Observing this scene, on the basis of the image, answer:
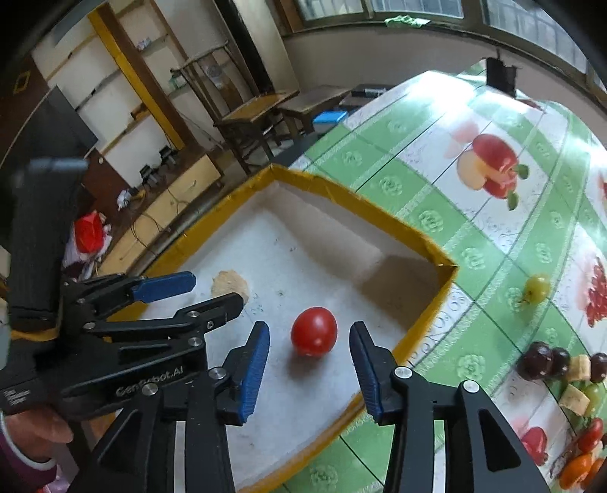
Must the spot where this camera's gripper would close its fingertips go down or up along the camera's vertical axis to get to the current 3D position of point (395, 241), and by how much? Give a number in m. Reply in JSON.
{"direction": "up", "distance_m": 0.055}

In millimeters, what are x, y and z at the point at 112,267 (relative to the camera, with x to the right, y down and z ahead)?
(-1430, -14, 1302)

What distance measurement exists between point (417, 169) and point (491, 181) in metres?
0.080

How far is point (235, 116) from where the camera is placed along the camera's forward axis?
1.166 meters

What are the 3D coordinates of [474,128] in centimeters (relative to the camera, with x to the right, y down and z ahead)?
(18.7, -15.4, 17.1)

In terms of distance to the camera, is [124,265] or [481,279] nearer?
[481,279]

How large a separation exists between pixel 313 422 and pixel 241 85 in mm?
1783

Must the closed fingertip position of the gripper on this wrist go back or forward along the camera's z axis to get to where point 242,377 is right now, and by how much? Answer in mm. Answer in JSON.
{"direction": "back", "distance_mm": 53}

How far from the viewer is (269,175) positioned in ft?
0.697

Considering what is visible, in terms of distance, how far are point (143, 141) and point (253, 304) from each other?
186.4cm

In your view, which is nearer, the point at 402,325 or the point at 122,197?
the point at 402,325

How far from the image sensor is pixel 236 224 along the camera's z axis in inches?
8.78

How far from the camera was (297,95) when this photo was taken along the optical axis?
1.103 metres

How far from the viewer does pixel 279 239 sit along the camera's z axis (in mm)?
206

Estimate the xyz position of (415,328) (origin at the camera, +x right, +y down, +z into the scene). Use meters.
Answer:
(0.062, 0.033, 0.119)

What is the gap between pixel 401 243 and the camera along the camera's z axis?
0.149m

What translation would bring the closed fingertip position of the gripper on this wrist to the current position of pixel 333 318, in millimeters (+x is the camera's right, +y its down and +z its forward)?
(17, -4, 20)

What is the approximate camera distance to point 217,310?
0.449 ft

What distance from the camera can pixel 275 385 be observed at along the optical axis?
153mm

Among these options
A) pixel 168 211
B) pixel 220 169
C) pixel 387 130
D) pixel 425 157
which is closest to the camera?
pixel 425 157

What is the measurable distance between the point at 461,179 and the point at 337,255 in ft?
0.470

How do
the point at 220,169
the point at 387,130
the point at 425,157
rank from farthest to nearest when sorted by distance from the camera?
the point at 220,169 → the point at 387,130 → the point at 425,157

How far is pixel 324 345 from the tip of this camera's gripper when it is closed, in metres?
0.018

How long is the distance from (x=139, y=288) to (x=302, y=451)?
0.167m

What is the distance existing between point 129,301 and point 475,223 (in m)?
0.293

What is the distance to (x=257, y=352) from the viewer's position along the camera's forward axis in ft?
0.312
